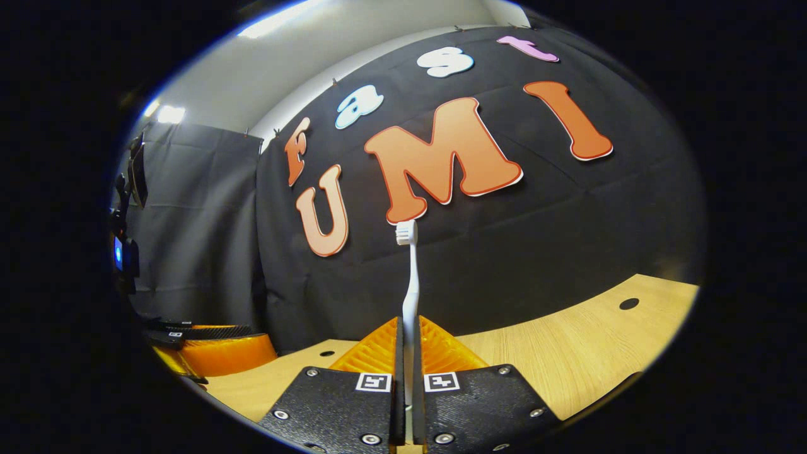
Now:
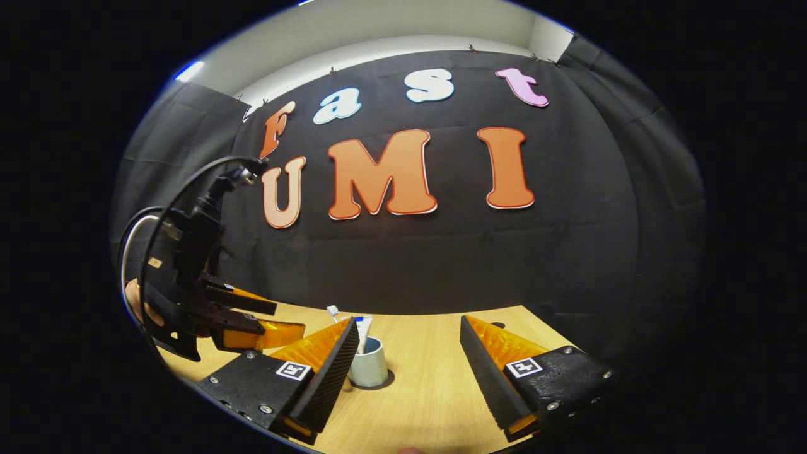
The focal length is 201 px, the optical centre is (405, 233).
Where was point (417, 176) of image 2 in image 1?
[485, 144]
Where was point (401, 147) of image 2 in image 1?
[451, 119]
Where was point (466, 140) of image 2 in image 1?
[517, 98]
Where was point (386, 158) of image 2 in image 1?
[438, 134]
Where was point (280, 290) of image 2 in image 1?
[346, 326]
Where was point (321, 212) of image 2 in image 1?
[376, 221]
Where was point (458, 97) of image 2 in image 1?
[482, 63]
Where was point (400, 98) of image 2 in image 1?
[422, 79]
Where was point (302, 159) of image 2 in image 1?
[336, 167]
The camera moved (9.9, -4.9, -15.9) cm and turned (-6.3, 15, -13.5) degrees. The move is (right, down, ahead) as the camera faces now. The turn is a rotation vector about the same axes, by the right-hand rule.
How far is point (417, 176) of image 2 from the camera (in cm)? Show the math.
Match in image 1: (485, 144)
Lens distortion: too large to triangulate
Estimated depth ≈ 57.3 cm
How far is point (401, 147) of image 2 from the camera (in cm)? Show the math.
Match in image 1: (451, 119)
Lens distortion: too large to triangulate
Estimated depth ≈ 57.8 cm
